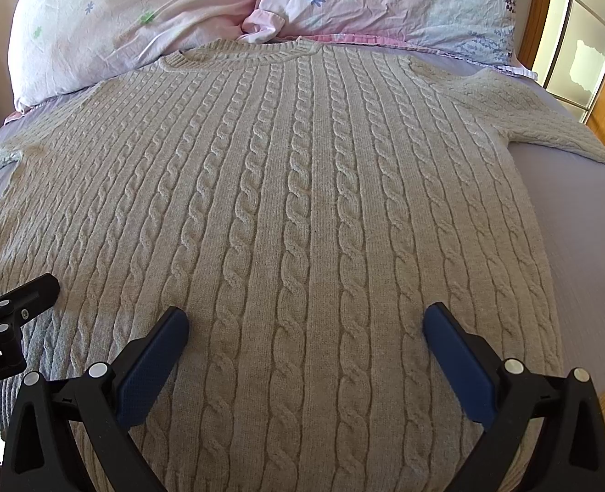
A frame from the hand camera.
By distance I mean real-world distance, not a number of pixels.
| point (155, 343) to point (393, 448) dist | 0.11 m. |
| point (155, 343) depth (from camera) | 0.09 m. |
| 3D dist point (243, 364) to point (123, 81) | 0.38 m. |
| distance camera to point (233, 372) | 0.12 m. |
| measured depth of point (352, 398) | 0.11 m. |
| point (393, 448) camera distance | 0.10 m. |
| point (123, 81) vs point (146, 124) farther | Point (123, 81). |
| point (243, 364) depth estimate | 0.12 m. |
